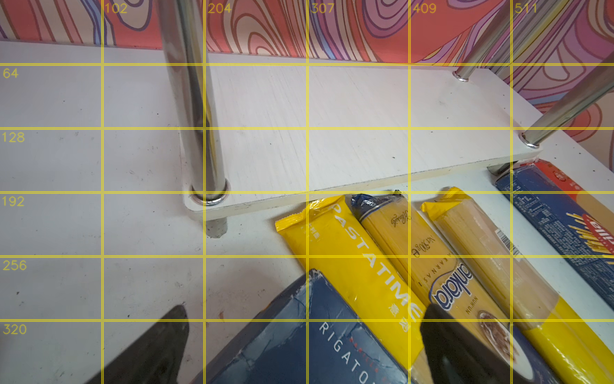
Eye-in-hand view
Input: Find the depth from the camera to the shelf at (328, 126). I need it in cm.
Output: ~27.5 centimeters.
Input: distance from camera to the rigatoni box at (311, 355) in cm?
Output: ~14.6 centimeters.
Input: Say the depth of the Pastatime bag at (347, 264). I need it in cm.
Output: ~22.6 centimeters.
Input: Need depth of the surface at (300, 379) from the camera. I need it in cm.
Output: ~13.9 centimeters.
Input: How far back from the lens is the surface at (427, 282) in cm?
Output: ~23.9 centimeters.
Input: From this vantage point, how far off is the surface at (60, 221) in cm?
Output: ~21.5 centimeters.
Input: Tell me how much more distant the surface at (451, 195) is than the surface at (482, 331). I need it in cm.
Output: ~11.2 centimeters.
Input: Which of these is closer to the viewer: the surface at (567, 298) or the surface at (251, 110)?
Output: The surface at (251, 110).
